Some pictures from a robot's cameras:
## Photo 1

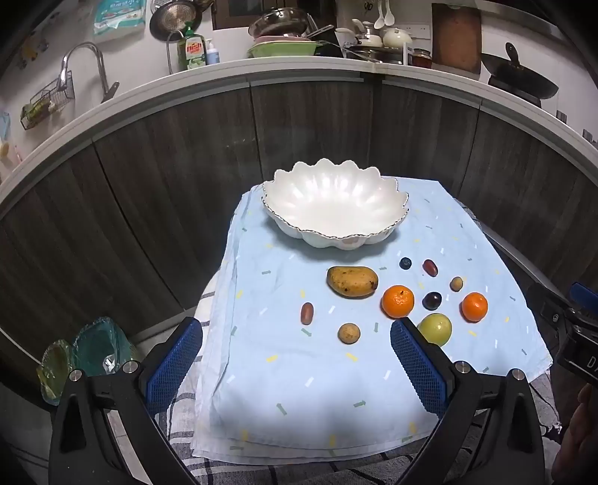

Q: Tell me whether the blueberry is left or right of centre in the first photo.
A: right
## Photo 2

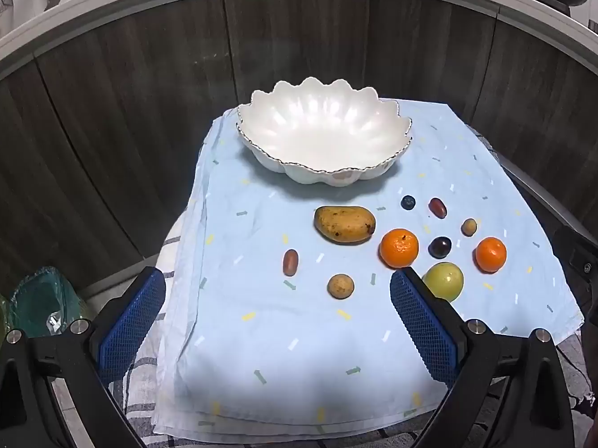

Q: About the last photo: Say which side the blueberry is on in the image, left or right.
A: right
